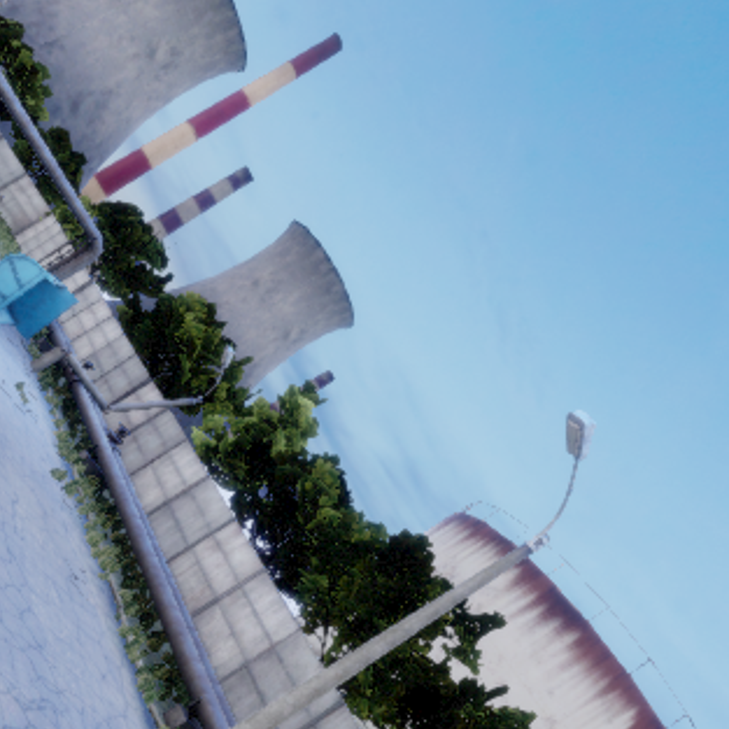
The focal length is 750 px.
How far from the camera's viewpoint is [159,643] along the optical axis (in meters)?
18.9

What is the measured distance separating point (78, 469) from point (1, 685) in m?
15.2

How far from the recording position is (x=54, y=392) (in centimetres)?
3030

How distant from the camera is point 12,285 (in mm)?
26265

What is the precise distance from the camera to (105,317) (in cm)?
4130

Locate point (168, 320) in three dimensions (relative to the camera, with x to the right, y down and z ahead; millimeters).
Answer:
(-11040, -2202, 41296)

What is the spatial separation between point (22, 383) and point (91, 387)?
6344 millimetres

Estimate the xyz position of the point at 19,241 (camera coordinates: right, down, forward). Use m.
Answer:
(-26.83, -9.18, 57.25)

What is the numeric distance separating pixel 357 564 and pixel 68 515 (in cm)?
901

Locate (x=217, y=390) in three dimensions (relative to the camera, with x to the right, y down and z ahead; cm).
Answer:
(-837, 165, 4123)

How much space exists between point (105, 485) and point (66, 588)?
11.4 meters

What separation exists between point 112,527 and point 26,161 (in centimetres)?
4689

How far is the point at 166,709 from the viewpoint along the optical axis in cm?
1669

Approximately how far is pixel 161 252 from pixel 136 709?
146ft

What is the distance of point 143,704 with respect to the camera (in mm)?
15199

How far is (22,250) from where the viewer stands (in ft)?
182

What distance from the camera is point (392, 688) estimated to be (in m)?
19.9

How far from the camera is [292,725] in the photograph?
59.2 ft
